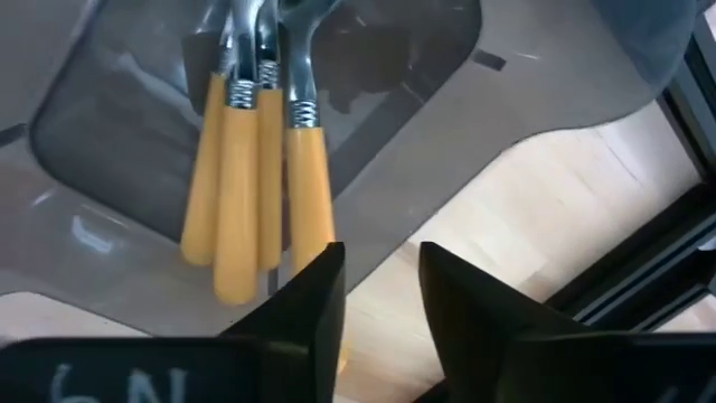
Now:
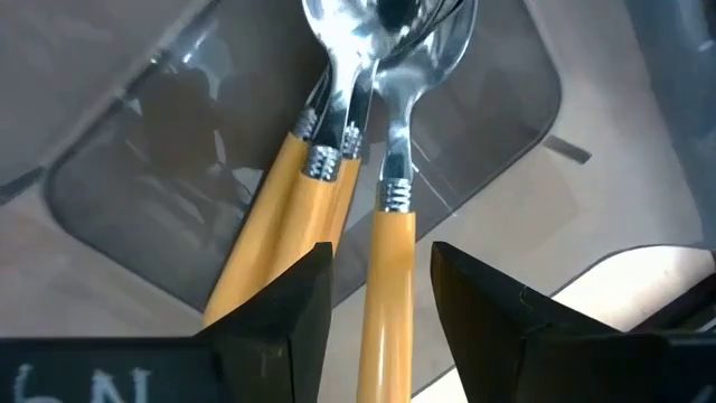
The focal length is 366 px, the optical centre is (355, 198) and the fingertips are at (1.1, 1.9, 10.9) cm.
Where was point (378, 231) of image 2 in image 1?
[291, 145]
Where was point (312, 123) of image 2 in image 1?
[228, 60]
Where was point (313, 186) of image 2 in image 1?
[239, 115]
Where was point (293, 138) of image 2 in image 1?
[215, 75]
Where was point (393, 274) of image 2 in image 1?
[308, 182]
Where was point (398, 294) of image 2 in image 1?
[315, 197]
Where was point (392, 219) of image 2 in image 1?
[302, 134]
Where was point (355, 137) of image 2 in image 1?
[270, 67]
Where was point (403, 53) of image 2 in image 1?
out of view
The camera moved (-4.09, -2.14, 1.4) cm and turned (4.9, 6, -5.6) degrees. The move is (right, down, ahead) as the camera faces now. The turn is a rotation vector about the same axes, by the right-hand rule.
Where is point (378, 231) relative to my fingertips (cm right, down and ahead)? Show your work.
Same point in image 1: (291, 145)
Lens distortion: small
With the camera's turn undone = (291, 145) rotated by (-4.9, -6, 5.6) degrees = (256, 168)
Shift in x = 256 − 378 = -122 px
Pixels from centre = 256 − 355 = -99 px
Depth = (focal length × move right − pixels from centre × move ahead) / shift = (366 × (-4.09) − (-99) × 1.4) / (-122) = (-1496.94 − (-138.6)) / (-122) = -1358.34 / (-122) = 11.1 cm
Right of the camera = (x − centre x) × depth / focal length = (378 − 355) × 11.1 / 366 = 0.7 cm
Down from the camera = (y − centre y) × depth / focal length = (231 − 198) × 11.1 / 366 = 1.0 cm
From the fingertips = (right, down, depth) − fingertips = (0.7, 1.0, 11.1) − (1.1, 1.9, 10.9) = (-0.4, -0.9, 0.2) cm
Would closing now pinch that exact spot? yes
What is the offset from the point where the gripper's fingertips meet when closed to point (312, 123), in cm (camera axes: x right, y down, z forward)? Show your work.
Same point in image 1: (228, 60)
Lens distortion: small
With the camera's turn undone = (228, 60) rotated by (-4.9, -6, 5.6) degrees = (201, 76)
Shift in x = 201 − 312 = -111 px
Pixels from centre = 201 − 355 = -154 px
Depth = (focal length × move right − pixels from centre × move ahead) / shift = (366 × (-4.09) − (-154) × 1.4) / (-111) = (-1496.94 − (-215.6)) / (-111) = -1281.34 / (-111) = 11.5 cm
Right of the camera = (x − centre x) × depth / focal length = (312 − 355) × 11.5 / 366 = -1.4 cm
Down from the camera = (y − centre y) × depth / focal length = (123 − 198) × 11.5 / 366 = -2.4 cm
From the fingertips = (right, down, depth) − fingertips = (-1.4, -2.4, 11.5) − (1.1, 1.9, 10.9) = (-2.5, -4.3, 0.6) cm
Would closing now pinch that exact spot? no
